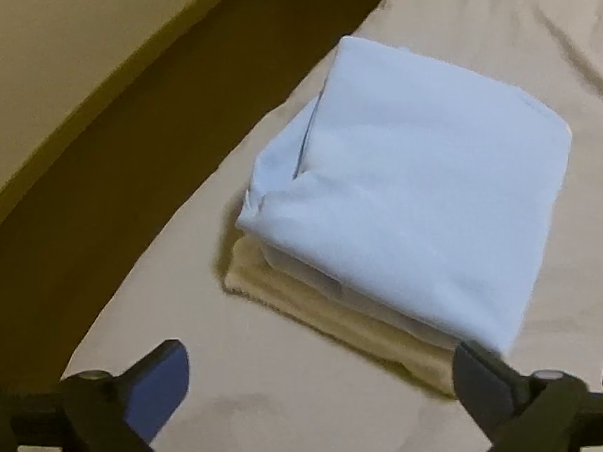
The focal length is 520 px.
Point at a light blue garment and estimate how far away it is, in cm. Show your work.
Position in the image: (415, 184)
Edges: (268, 145), (546, 237)
Apparent size = sqrt((546 - 268)**2 + (237 - 145)**2) = 293 px
True size ~ 23.7 cm
Distance from the camera = focal length * true size / apparent size = 520 * 23.7 / 293 = 42.1 cm
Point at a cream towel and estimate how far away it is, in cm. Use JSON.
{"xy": [251, 276], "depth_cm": 41.8}
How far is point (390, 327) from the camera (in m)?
0.385
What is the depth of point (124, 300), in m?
0.422
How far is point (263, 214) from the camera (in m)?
0.378
